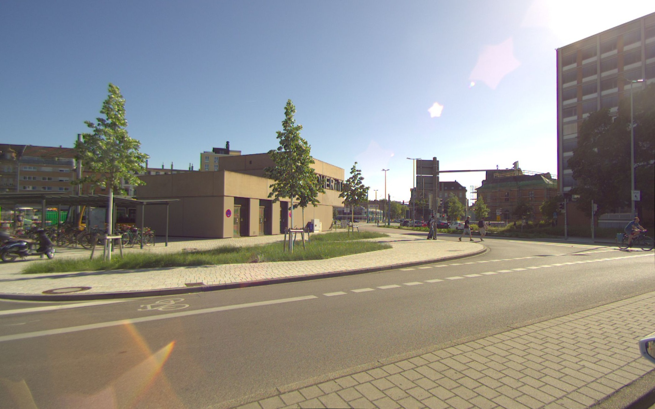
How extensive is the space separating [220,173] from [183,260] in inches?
517

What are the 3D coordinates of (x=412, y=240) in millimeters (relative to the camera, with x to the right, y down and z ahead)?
(5076, 2008, 20748)

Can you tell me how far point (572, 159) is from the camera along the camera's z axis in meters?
46.6

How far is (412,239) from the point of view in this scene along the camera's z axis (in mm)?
21424

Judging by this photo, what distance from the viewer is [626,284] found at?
7.11m

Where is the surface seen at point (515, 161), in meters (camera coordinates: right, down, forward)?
(15.83, -3.74, 28.69)

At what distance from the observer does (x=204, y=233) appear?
23.7 m

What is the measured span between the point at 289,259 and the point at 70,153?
7919mm

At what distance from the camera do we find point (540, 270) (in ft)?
29.5

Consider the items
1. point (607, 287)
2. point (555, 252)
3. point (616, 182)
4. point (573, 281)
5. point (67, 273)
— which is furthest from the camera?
point (616, 182)

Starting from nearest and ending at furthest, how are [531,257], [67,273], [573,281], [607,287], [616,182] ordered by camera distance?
[607,287] < [573,281] < [67,273] < [531,257] < [616,182]

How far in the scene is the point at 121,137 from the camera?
36.1 ft

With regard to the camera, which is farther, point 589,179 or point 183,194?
point 589,179

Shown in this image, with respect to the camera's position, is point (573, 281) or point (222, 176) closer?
point (573, 281)

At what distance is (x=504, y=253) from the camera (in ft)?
44.9

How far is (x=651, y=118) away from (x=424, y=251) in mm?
42808

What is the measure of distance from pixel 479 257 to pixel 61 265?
13.7m

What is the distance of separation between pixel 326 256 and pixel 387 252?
2699 mm

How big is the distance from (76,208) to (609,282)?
2869cm

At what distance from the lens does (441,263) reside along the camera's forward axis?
10546mm

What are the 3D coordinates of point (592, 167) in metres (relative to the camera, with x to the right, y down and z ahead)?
(33.77, -4.89, 43.28)

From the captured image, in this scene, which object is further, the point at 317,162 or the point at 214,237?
the point at 317,162

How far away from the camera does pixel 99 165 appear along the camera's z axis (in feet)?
36.9
